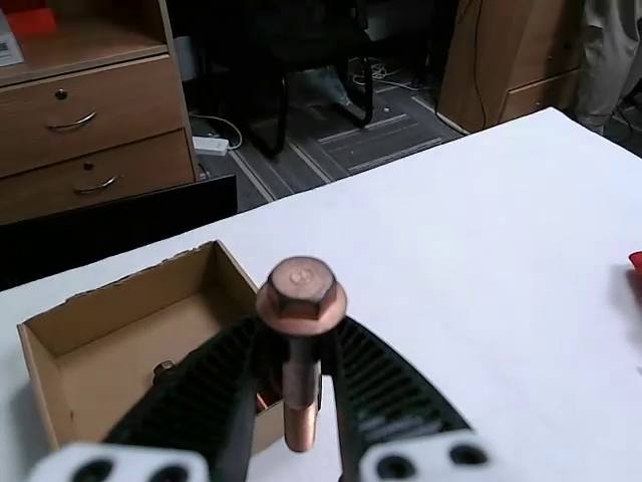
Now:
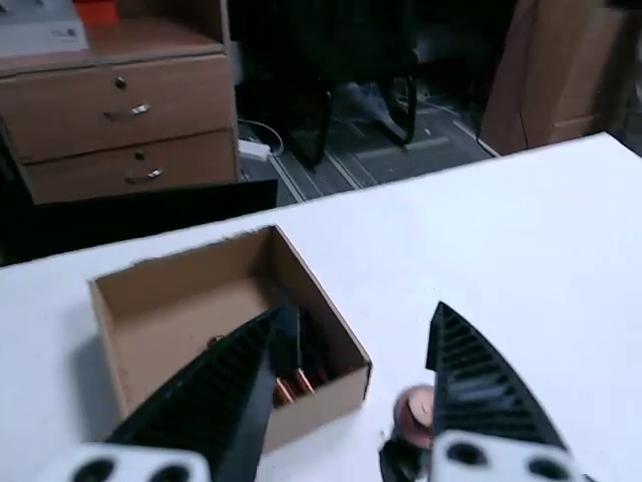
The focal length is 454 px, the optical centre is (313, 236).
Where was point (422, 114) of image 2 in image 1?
[380, 93]
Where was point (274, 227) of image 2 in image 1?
[216, 242]
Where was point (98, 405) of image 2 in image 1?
[45, 449]
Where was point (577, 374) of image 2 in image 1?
[530, 357]
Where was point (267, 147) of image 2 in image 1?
[225, 141]
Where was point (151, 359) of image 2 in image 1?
[97, 395]
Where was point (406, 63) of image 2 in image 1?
[359, 43]
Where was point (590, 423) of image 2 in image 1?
[545, 406]
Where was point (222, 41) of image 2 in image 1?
[165, 41]
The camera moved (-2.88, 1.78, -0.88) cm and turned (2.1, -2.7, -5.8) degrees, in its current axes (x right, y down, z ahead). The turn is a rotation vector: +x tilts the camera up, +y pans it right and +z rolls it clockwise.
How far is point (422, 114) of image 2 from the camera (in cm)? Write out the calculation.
Same point in image 1: (380, 93)
Lens distortion: small
Without the rotation = (380, 93) rotated by (-2.1, 2.7, 5.8) degrees = (414, 118)
Disparity in x = 414 - 422 = -8 px, too small to triangulate
Depth by eye ≈ 161.0 cm
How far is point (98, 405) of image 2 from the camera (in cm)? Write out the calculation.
Same point in image 1: (45, 449)
Lens distortion: small
Without the rotation = (45, 449) rotated by (-2.1, 2.7, 5.8) degrees = (48, 436)
Disparity in x = 48 - 98 = -50 px
Pixels from centre = 48 - 313 = -265 px
Depth = (focal length × move right - pixels from centre × move ahead) / disparity = (454 × (-2.88) - (-265) × (-0.88)) / (-50) = (-1307.52 - 233.2) / (-50) = -1540.72 / (-50) = 30.8 cm
